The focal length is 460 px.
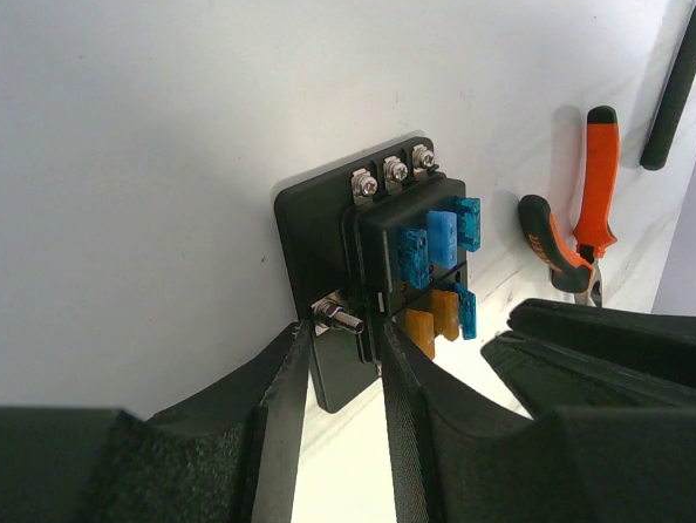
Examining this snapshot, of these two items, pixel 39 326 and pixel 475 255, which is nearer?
pixel 39 326

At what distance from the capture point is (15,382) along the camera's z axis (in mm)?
96

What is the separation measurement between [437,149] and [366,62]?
5.0cm

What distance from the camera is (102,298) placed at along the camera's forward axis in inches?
4.13

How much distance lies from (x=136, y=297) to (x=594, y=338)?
0.14 metres

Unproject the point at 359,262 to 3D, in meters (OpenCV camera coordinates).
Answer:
(0.004, 0.000, 0.147)

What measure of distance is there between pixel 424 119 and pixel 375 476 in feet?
0.51

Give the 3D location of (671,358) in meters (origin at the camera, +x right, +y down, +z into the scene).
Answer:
(0.096, 0.029, 0.135)

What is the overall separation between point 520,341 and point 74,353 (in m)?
0.13

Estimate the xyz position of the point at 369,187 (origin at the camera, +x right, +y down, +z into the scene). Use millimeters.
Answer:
(7, -24, 148)

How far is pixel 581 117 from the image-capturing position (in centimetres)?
27.1

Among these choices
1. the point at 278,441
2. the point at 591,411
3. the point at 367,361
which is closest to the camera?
the point at 591,411

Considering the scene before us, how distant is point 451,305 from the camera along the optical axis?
6.39 inches

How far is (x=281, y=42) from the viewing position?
0.399 feet

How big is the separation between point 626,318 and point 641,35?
0.832ft

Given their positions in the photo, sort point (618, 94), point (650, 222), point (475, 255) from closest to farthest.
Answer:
point (475, 255) < point (618, 94) < point (650, 222)

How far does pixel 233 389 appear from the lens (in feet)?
0.29

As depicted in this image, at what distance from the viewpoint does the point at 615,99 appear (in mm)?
303

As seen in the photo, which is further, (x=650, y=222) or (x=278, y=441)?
(x=650, y=222)

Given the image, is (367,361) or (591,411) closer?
(591,411)

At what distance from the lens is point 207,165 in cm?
11.5

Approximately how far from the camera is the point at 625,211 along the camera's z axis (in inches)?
15.04

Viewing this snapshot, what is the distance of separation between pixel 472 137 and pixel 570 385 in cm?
10.9
